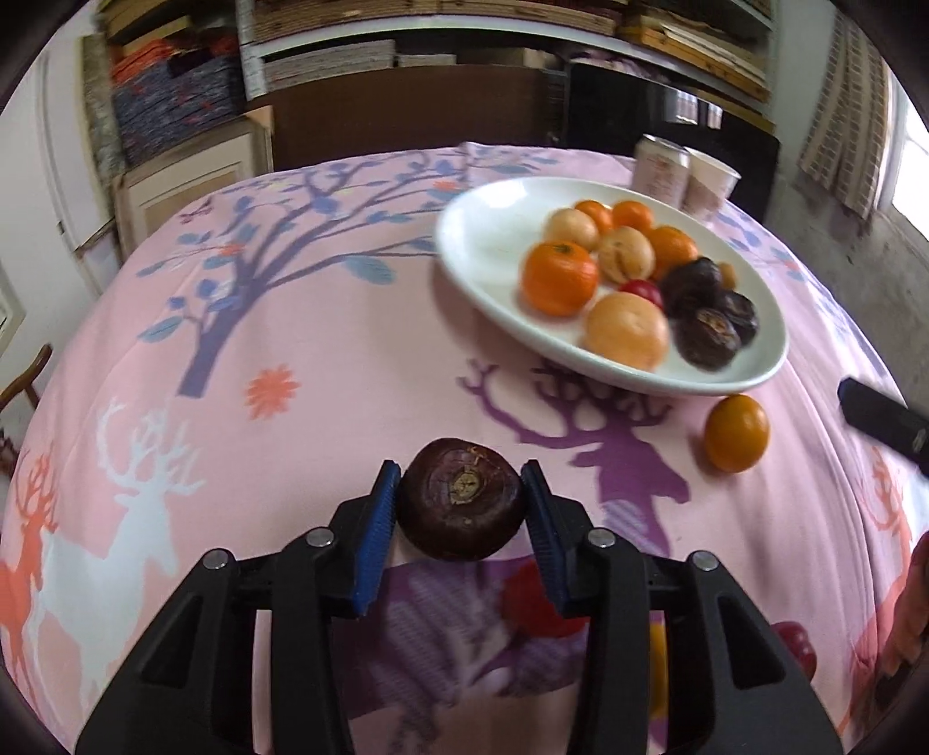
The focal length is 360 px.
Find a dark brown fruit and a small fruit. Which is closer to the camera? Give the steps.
Dark brown fruit: at (459, 496), depth ~ 10.2 cm
Small fruit: at (737, 434), depth ~ 12.3 cm
Compare the depths: 10.2 < 12.3
Answer: dark brown fruit
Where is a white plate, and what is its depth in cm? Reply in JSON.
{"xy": [485, 234], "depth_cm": 24.4}
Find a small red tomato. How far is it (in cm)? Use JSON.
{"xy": [527, 609], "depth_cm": 10.2}
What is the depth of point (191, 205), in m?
0.38
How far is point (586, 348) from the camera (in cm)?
16.5
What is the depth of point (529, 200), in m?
0.28
